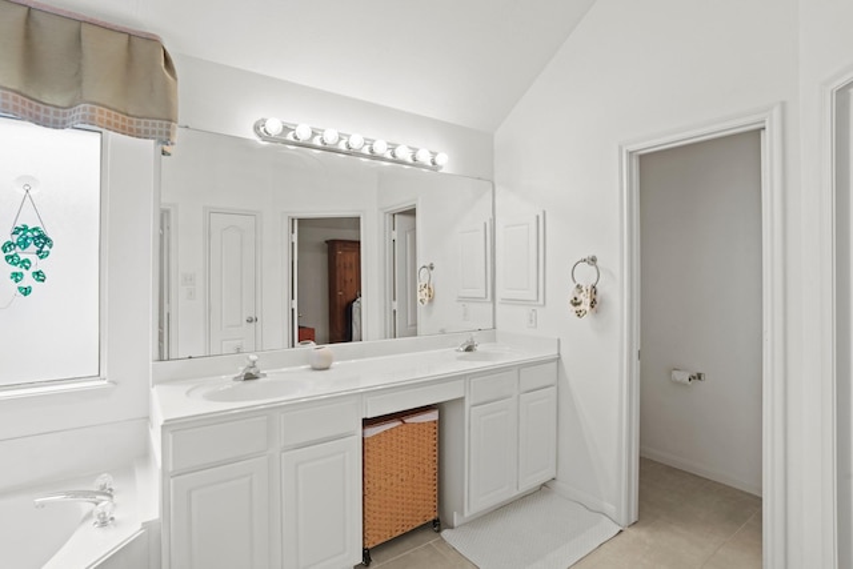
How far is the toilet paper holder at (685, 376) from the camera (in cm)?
301.2
